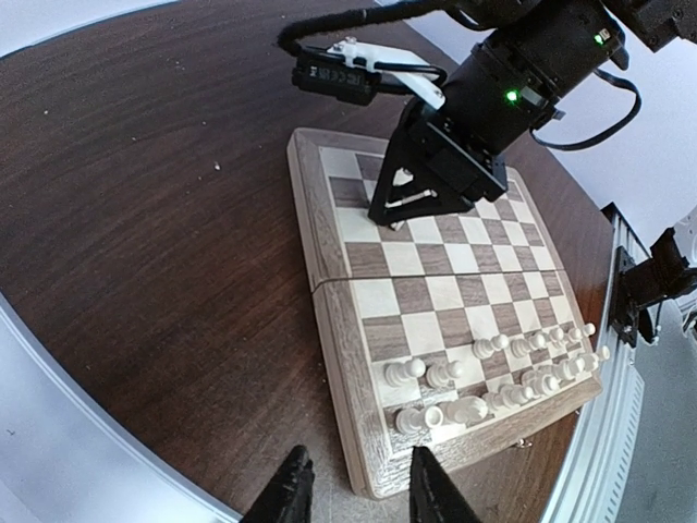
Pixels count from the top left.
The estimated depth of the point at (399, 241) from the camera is 28.2 cm.
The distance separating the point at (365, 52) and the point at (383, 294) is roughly 15.9 cm.
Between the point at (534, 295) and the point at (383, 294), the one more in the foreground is the point at (383, 294).
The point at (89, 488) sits 14.3 cm from the camera.
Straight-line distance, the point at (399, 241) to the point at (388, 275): 3.4 cm.
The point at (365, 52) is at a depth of 19.3 cm.
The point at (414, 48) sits 52.9 cm from the camera.
